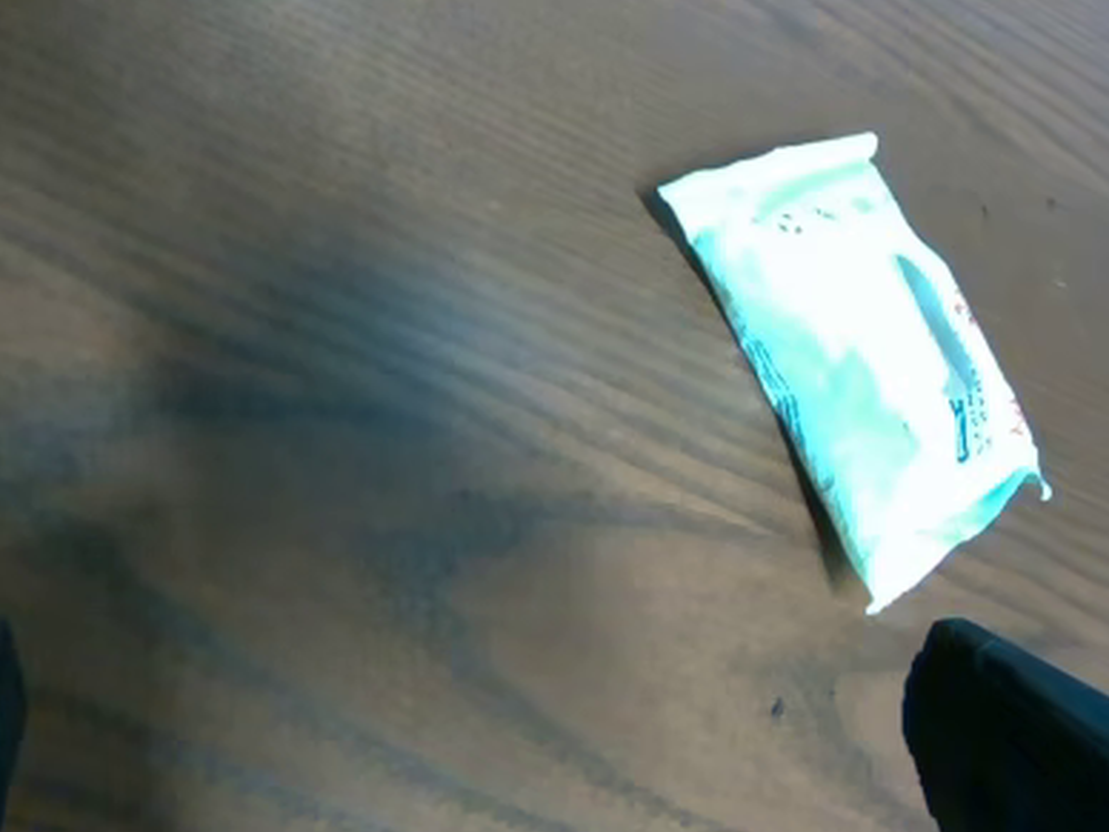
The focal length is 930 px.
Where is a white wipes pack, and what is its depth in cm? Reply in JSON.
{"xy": [847, 313], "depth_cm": 24.6}
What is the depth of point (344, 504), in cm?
20.2
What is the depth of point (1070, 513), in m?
0.292
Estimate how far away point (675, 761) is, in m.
0.213
